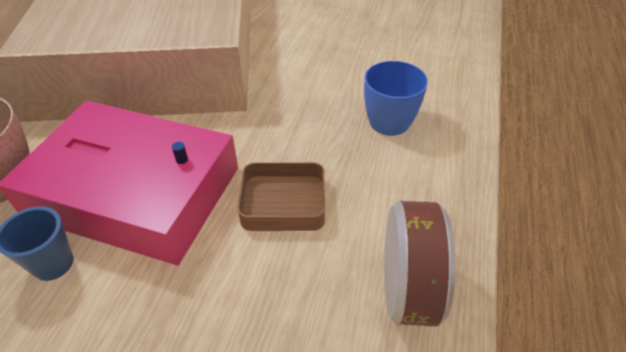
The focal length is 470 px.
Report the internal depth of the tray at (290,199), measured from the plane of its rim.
around 0.7 in

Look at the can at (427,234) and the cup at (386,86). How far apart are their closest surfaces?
around 4.9 in

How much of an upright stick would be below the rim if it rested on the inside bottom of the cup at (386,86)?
around 2.1 in

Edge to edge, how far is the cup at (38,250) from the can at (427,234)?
around 9.5 in

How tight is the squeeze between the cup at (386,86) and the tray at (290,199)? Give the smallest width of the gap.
around 3.2 in

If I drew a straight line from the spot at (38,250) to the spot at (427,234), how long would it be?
around 10.6 in

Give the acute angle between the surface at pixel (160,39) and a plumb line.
around 90 deg

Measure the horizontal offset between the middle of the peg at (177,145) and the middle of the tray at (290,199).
around 3.3 in

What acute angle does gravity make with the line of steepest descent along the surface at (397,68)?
around 2 deg

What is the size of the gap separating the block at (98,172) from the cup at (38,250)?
around 0.3 in

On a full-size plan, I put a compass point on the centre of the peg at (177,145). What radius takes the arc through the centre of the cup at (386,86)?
around 8.4 in

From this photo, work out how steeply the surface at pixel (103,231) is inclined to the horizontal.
around 90 deg

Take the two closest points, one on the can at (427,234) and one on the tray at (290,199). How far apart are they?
around 2.2 in

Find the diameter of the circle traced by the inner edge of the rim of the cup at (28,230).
around 1.5 in

